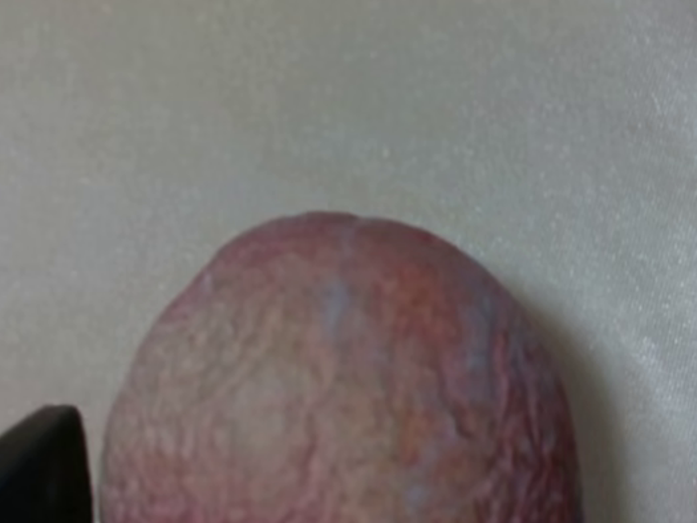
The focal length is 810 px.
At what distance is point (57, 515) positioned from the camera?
0.336 ft

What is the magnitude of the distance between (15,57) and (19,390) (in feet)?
0.204

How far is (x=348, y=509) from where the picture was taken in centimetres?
8.5

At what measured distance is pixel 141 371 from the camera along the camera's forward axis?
0.104m

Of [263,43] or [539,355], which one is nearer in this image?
[539,355]

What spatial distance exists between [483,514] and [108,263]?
0.092m

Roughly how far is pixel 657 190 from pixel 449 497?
92 mm

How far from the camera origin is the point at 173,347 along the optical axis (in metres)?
0.101

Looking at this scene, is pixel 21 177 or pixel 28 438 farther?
pixel 21 177

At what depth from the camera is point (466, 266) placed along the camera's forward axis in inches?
4.09

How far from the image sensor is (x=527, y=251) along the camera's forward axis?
0.154 m

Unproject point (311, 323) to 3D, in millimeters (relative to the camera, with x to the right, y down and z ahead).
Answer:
(-4, 7, 92)

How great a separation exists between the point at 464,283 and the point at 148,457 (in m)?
0.042

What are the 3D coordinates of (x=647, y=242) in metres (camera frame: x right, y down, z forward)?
(0.057, -0.004, 0.154)

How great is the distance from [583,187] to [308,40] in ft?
0.197

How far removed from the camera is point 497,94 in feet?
0.511

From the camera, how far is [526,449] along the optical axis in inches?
3.65

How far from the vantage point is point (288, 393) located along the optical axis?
0.290 ft

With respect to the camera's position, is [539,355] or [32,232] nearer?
[539,355]

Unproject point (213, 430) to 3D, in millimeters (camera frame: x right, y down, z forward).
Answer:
(-15, 19, 90)

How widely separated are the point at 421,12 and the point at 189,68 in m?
0.046
